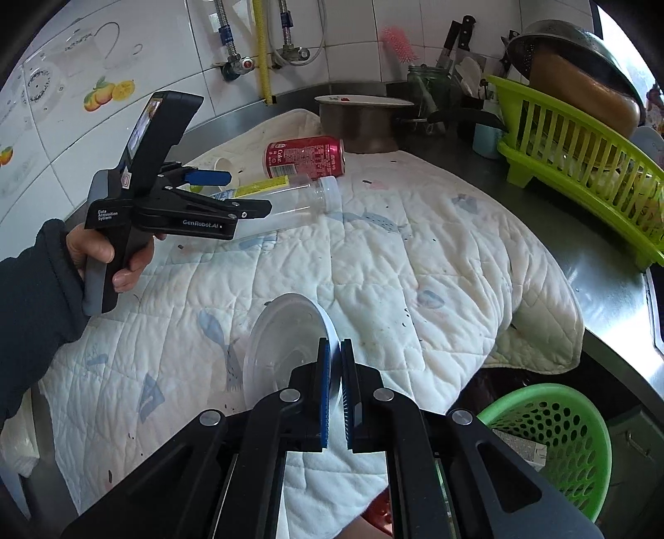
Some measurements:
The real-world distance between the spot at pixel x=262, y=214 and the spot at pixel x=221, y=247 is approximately 3.4 in.
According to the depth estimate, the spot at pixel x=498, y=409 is 7.4 in from the camera.
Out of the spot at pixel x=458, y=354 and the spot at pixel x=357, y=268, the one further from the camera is the spot at pixel x=357, y=268.
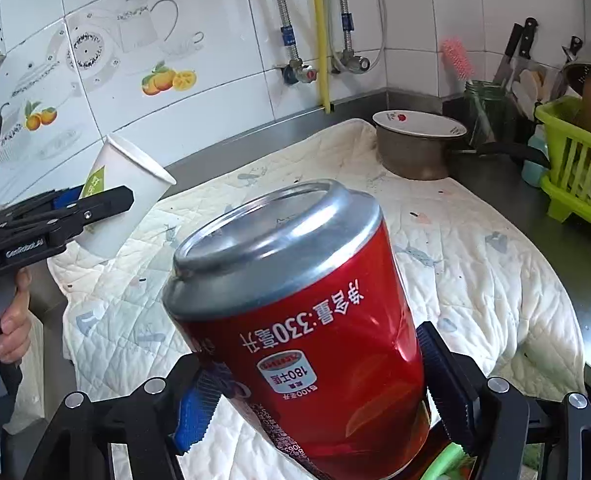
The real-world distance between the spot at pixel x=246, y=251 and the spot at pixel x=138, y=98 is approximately 20.4 in.
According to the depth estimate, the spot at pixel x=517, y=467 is 1.4 in from the camera.
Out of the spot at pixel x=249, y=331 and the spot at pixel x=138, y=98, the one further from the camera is the spot at pixel x=138, y=98.
